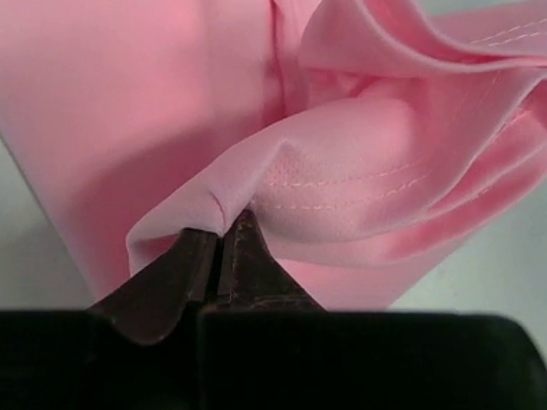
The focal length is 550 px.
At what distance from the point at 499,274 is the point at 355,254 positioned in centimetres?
23.6

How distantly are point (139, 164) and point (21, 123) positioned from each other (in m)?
0.047

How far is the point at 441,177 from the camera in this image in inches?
5.98

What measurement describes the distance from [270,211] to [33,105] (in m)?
0.103

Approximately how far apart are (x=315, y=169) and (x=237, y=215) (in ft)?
0.082

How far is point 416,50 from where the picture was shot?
0.154 metres

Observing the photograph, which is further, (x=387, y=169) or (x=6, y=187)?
(x=6, y=187)

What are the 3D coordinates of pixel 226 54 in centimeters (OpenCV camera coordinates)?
(-2.0, -6.3, 22.4)

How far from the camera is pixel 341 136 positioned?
5.83 inches

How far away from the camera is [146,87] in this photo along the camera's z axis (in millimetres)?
208

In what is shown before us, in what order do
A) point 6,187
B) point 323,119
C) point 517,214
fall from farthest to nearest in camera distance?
point 517,214 > point 6,187 > point 323,119

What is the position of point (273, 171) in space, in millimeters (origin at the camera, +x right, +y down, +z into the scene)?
(0, -9, 139)

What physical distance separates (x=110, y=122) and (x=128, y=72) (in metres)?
0.020

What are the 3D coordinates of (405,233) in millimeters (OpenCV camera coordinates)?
(39, 8, 164)

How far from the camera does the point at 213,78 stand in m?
0.223

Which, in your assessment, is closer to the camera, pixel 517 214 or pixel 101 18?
pixel 101 18

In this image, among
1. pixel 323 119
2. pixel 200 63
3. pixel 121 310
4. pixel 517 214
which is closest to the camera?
pixel 121 310

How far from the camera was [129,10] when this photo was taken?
19.8 centimetres

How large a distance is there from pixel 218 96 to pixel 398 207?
105mm

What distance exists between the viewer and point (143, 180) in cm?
21.5

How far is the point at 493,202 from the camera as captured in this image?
167 millimetres

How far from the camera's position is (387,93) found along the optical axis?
0.548 feet
